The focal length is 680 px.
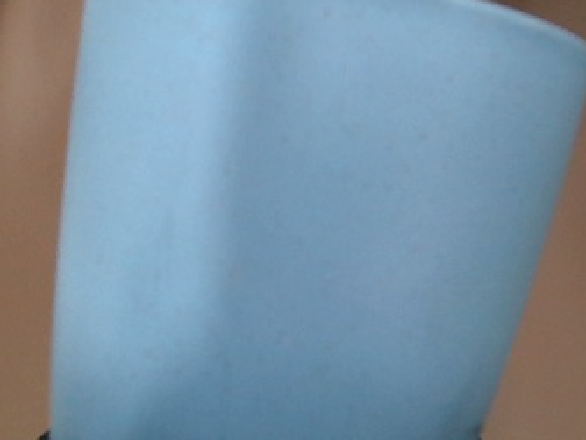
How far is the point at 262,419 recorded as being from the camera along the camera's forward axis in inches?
3.46

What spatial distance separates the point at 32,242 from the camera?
52.8 cm

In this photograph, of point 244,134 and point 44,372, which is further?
point 44,372

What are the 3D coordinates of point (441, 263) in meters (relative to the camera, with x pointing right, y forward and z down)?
(0.019, 0.085, 0.005)

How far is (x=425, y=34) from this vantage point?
7.3 centimetres

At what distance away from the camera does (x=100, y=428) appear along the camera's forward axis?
9.6 cm

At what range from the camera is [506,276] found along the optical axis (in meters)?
0.094

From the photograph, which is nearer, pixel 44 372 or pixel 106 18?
pixel 106 18

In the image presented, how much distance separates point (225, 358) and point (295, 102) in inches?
1.29

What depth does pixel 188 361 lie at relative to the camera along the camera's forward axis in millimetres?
86

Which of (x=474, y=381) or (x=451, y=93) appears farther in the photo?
(x=474, y=381)

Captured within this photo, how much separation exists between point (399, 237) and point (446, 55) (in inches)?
0.87

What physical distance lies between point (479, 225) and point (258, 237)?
0.028m

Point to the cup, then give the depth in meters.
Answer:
[300, 267], 0.081 meters

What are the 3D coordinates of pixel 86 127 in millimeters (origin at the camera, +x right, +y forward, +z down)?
(-27, 88, -12)

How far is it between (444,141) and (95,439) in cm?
6.2

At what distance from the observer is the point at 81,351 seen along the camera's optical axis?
95mm

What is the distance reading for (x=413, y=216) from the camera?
0.266 feet
